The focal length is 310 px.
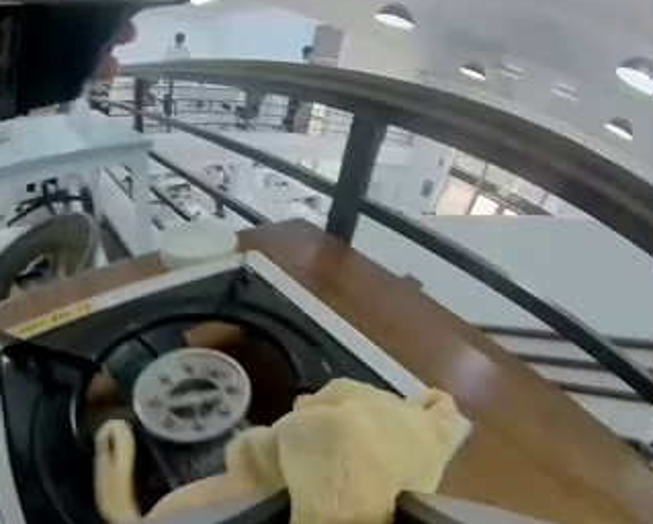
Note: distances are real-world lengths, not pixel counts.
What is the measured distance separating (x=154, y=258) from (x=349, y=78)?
1.525 ft

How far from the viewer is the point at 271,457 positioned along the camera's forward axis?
0.302ft

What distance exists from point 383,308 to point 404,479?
1.094 ft

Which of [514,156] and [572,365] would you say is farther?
[572,365]

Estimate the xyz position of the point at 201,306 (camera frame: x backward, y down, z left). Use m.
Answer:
(-0.225, 0.031, 0.094)

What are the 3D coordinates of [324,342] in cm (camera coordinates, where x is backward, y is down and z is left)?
(-21.8, 5.8, 0.2)

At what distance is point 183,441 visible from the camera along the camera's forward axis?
0.438 ft

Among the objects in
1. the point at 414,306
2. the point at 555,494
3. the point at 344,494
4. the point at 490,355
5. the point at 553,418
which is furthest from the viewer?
the point at 414,306

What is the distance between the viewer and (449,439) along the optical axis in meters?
0.099

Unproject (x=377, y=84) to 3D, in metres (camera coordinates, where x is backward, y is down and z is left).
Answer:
(-0.534, -0.318, -0.086)

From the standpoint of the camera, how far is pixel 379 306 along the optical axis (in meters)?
0.414

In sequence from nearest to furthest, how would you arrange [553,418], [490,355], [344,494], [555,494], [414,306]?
[344,494]
[555,494]
[553,418]
[490,355]
[414,306]

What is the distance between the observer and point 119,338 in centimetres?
18.2

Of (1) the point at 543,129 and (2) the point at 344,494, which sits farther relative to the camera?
(1) the point at 543,129

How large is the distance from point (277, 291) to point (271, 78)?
0.631 m

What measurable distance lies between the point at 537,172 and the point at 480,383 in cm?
30.5

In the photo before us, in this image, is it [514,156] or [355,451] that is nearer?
[355,451]

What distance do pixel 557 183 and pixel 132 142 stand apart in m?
1.151

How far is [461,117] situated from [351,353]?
0.414m

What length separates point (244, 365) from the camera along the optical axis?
7.42 inches

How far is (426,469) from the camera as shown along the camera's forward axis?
0.089 meters

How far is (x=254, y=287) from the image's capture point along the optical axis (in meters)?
0.260

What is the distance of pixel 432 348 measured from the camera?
35.8cm
